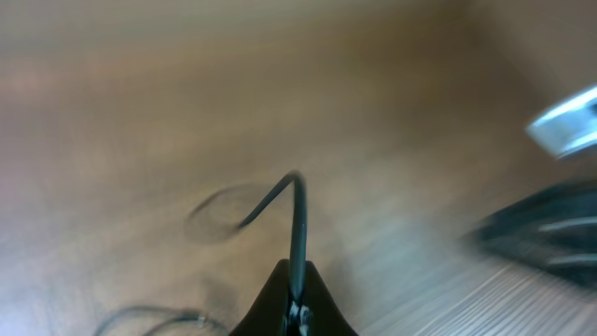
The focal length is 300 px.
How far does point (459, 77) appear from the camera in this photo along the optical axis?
22.76 inches

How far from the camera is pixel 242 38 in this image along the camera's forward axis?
46.8 cm

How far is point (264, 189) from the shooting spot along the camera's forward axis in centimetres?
38.0

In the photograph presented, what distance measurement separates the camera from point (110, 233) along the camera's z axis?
0.315 m

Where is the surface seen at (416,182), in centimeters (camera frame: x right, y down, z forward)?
(17.4, 2.0, 44.8)

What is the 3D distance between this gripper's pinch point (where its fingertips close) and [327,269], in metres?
0.281

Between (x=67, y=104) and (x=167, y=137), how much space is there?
12.1 cm

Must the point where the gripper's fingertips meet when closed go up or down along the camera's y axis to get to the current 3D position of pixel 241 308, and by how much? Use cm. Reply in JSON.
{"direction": "down", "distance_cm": 11.4}

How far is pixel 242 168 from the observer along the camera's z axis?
15.10 inches

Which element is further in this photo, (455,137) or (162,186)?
(455,137)

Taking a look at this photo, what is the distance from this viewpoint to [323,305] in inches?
2.53

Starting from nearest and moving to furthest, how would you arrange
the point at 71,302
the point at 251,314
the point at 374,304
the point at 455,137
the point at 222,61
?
the point at 251,314 < the point at 71,302 < the point at 374,304 < the point at 222,61 < the point at 455,137

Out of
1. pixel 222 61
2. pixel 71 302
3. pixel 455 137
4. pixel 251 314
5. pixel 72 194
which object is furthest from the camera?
pixel 455 137

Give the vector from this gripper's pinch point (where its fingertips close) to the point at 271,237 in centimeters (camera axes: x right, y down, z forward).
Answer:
(-3.1, 4.7, 26.3)

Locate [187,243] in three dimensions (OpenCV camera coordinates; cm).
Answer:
(-12.2, 8.2, 33.1)

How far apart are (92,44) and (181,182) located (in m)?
0.229

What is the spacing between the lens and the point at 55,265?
291 mm

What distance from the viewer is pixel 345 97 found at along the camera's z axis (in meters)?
0.477

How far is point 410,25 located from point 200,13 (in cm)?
40.6

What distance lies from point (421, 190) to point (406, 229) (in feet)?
0.224

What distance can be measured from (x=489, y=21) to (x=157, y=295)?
0.845 meters

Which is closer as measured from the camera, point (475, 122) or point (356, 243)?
point (356, 243)

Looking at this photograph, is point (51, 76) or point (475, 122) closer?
point (51, 76)

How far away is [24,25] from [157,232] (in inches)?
11.67

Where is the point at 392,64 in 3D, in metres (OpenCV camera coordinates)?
(0.166, -0.186, 0.539)

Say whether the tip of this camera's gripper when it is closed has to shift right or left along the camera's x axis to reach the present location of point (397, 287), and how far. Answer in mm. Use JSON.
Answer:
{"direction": "right", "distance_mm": 124}

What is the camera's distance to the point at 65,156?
1.094 feet
